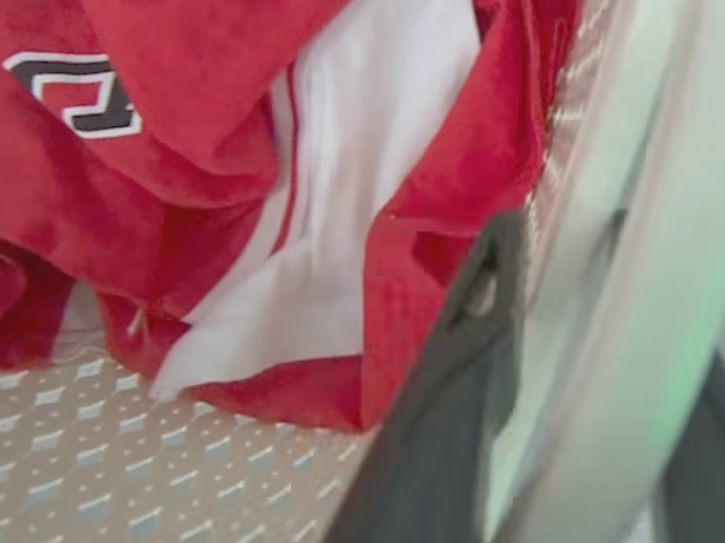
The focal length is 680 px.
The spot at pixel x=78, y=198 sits 21.5 centimeters from the camera.
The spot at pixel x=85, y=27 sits 20.0 centimeters from the camera.
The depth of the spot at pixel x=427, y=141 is 20.5 centimeters.
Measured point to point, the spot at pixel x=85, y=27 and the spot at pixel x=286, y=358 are 10.5 centimeters apart.
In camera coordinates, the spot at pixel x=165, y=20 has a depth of 19.0 centimeters.
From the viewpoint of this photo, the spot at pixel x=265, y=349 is 21.5 centimeters away.
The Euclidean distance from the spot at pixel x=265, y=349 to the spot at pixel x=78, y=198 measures 6.6 centimeters.
